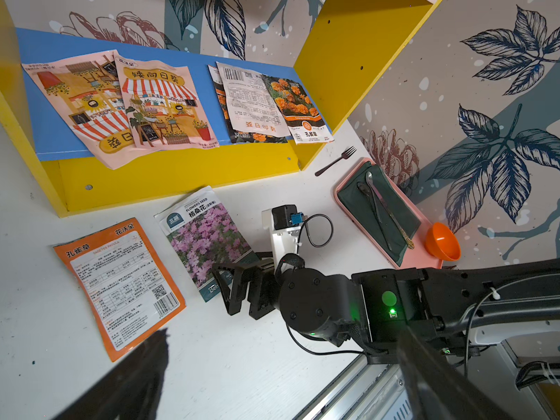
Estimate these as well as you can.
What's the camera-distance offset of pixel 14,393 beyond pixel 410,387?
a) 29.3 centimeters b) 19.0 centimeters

b

